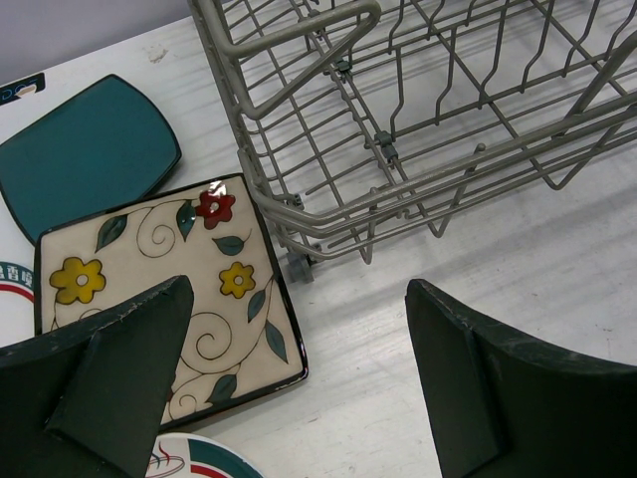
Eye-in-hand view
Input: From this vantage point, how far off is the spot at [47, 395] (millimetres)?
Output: 70 mm.
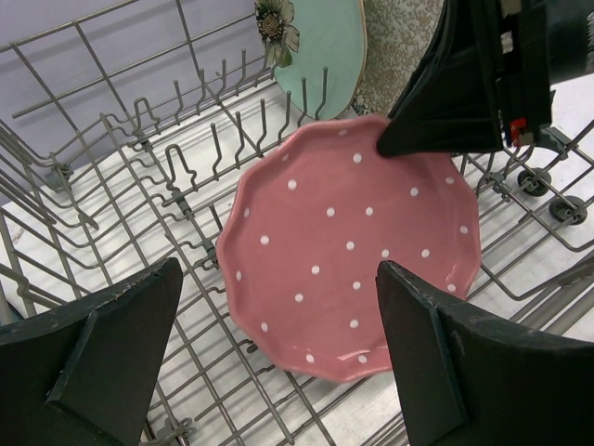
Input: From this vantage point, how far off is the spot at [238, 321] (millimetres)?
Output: 256 mm.
